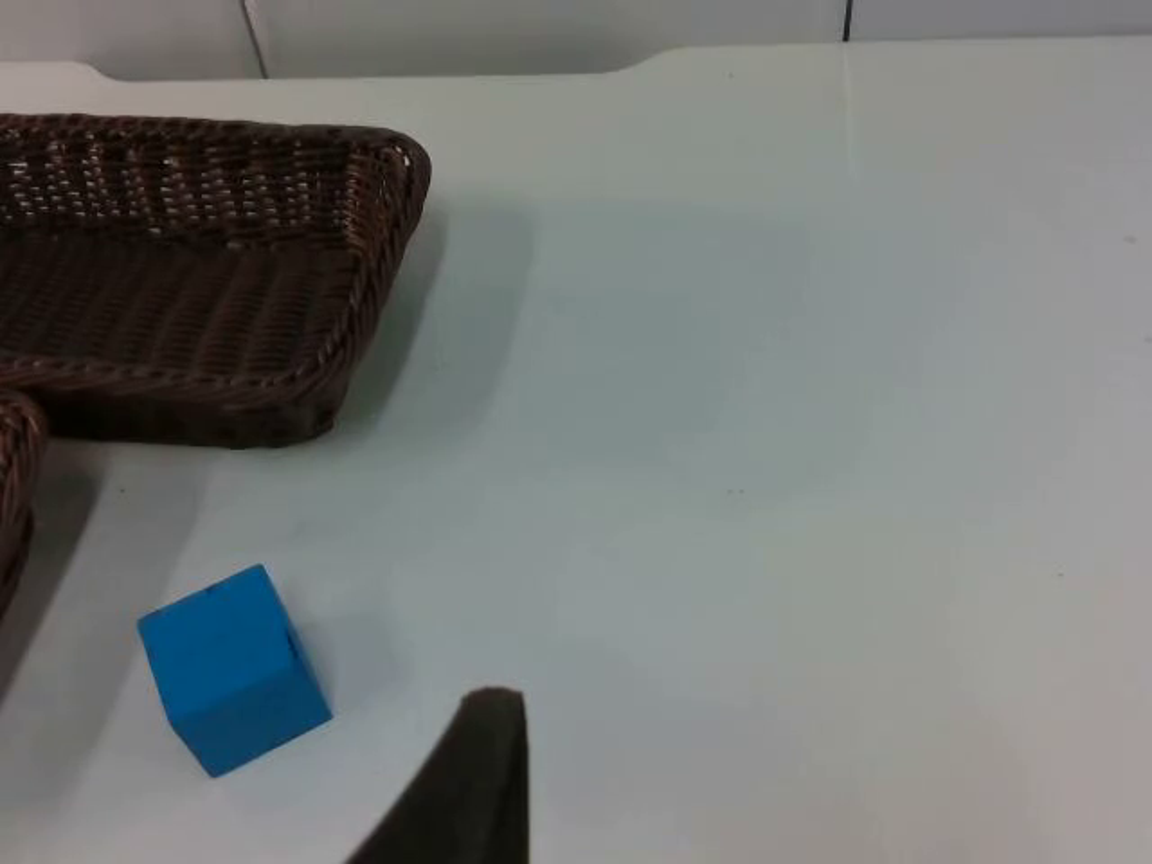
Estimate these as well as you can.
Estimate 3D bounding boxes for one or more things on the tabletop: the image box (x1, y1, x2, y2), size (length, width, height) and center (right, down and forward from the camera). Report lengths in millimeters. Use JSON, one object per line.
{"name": "blue cube", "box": [137, 565, 331, 778], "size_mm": [50, 49, 50], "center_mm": [-126, 93, 414]}

